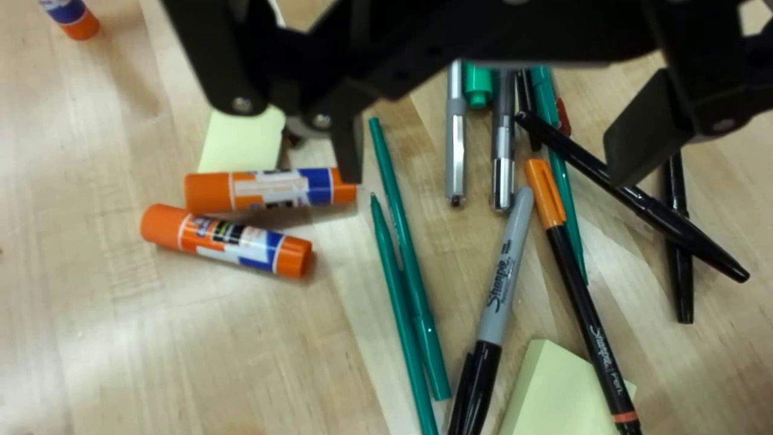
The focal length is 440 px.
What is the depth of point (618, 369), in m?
0.195
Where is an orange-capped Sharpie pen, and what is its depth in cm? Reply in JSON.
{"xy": [581, 296], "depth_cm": 20.6}
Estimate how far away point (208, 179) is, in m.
0.206
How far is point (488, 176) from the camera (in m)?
0.233
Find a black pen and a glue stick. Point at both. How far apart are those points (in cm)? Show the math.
Black pen: pixel (676, 228), depth: about 21.1 cm
Glue stick: pixel (266, 188), depth: about 20.7 cm
Difference in the image plane: about 19.5 cm
Depth difference = 21.1 - 20.7 = 0.4 cm
Distance = sqrt(difference in the image plane^2 + depth difference^2) = sqrt(19.5^2 + 0.4^2) = 19.5 cm
